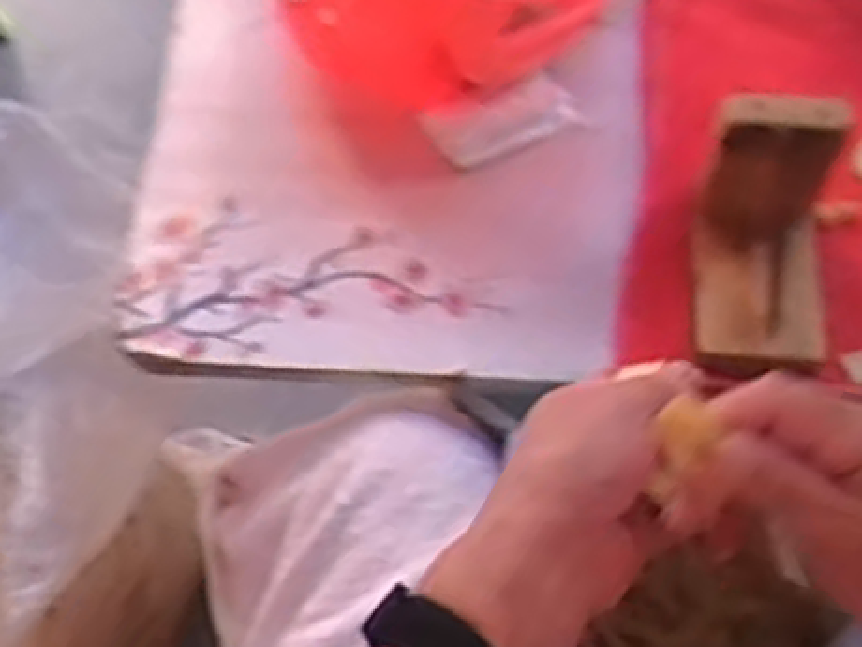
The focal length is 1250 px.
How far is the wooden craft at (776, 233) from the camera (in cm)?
61.5
